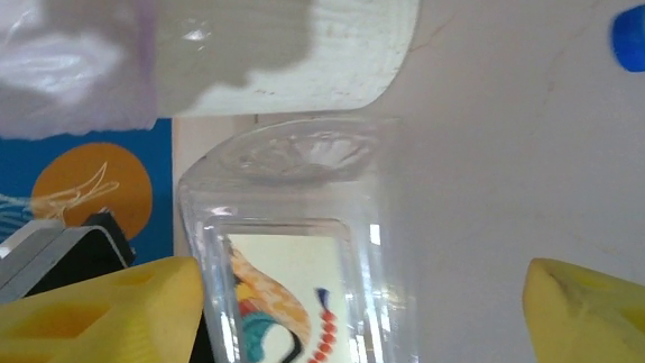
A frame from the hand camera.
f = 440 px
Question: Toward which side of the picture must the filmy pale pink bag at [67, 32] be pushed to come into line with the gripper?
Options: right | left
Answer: right

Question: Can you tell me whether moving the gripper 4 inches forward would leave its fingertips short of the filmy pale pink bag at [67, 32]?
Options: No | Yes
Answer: Yes

